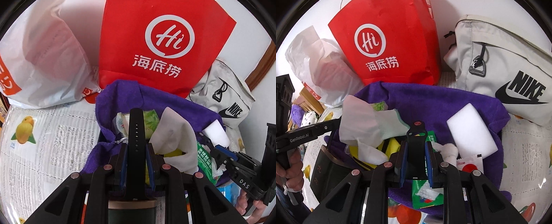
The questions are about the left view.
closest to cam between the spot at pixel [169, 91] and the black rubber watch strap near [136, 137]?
The black rubber watch strap near [136, 137]

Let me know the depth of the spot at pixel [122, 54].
17.6 cm

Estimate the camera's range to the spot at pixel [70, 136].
16.6 cm

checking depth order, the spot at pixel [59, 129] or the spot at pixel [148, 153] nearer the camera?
The spot at pixel [148, 153]

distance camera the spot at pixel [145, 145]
12.0 cm

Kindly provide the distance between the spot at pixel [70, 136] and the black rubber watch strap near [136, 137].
12.6 cm

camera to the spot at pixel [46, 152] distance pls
13.2 cm

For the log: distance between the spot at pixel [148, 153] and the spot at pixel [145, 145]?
2.1 cm

